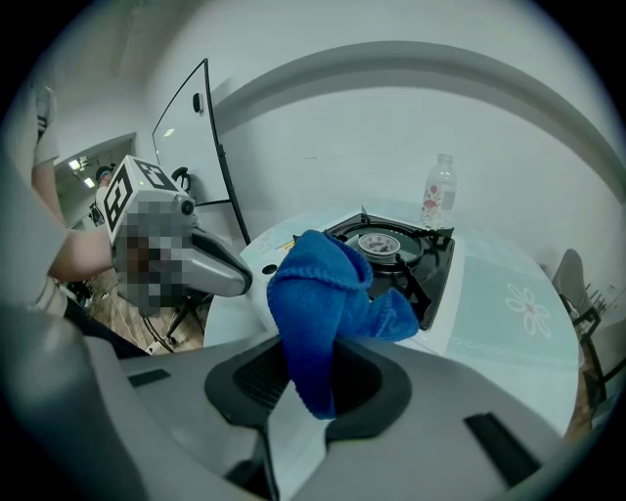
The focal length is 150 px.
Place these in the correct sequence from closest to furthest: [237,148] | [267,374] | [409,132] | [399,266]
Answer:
[267,374] < [399,266] < [409,132] < [237,148]

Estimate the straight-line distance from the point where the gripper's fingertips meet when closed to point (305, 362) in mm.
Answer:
34

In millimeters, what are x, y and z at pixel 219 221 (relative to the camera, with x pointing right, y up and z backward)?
(-1050, 375, -1479)

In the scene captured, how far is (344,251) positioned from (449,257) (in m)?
0.189

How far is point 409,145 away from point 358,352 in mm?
843

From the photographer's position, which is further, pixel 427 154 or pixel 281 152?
pixel 281 152

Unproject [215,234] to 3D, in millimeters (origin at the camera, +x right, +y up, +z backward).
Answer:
(-1230, 261, -1663)

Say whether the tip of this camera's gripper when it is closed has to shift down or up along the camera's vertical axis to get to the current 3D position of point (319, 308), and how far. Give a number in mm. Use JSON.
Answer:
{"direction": "up", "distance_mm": 23}

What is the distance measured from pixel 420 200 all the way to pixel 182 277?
0.902 m

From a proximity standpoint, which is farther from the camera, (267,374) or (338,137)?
(338,137)

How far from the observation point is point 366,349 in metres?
0.067

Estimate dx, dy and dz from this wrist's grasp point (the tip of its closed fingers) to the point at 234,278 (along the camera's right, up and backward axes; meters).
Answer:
(-0.062, 0.032, -0.014)

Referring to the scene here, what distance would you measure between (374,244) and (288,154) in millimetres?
862

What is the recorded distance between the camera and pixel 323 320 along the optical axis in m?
0.079

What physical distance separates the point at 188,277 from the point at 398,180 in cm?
85.6

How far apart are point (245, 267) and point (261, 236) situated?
1.268 feet

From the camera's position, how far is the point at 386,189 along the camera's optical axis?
2.264 feet

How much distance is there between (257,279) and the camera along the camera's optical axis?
189mm

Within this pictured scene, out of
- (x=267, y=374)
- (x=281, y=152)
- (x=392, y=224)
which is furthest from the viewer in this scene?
(x=281, y=152)

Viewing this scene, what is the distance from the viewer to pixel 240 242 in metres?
1.511

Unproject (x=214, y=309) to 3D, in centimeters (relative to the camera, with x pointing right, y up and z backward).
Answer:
(-19.3, -10.8, -25.0)

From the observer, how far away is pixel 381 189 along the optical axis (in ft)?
2.303

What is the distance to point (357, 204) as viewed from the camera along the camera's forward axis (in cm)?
68.5

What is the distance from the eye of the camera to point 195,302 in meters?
0.958

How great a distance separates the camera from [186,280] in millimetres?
103

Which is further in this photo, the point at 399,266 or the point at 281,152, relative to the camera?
the point at 281,152

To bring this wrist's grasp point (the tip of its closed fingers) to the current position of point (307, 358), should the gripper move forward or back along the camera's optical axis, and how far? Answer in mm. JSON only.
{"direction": "back", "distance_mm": 32}
